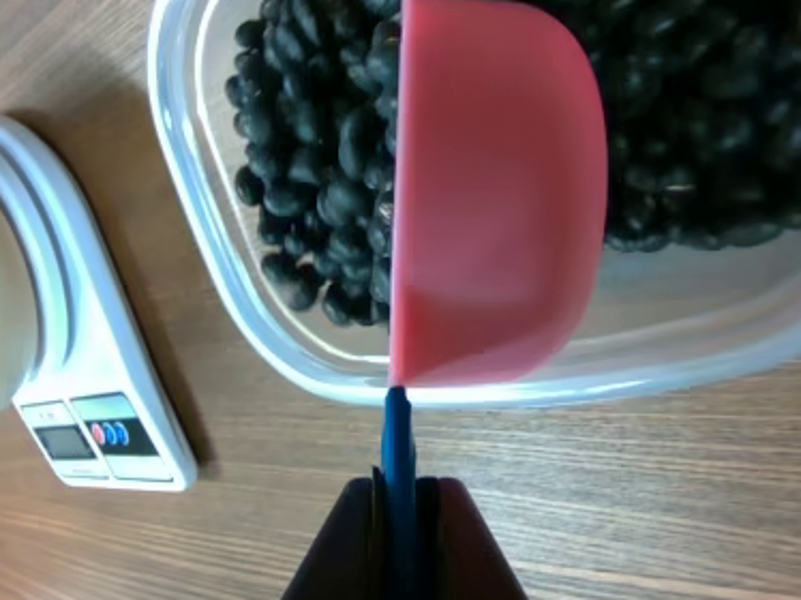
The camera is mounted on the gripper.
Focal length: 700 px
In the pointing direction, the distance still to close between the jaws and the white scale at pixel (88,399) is twenty-four centimetres.
